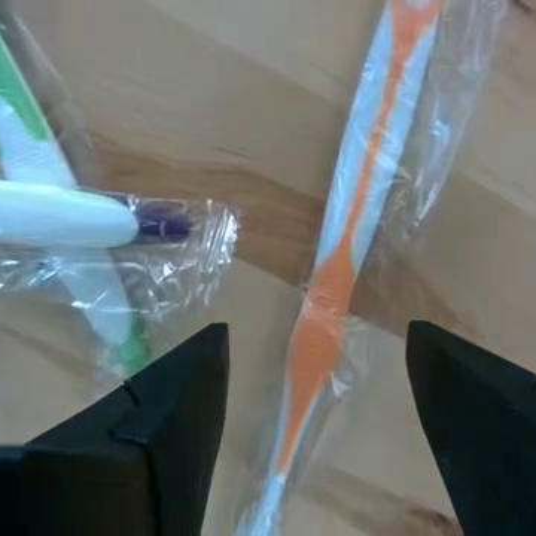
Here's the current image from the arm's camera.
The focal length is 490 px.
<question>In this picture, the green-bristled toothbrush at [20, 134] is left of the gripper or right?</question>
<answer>Left</answer>
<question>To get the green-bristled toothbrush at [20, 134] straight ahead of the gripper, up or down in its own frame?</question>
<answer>Up</answer>
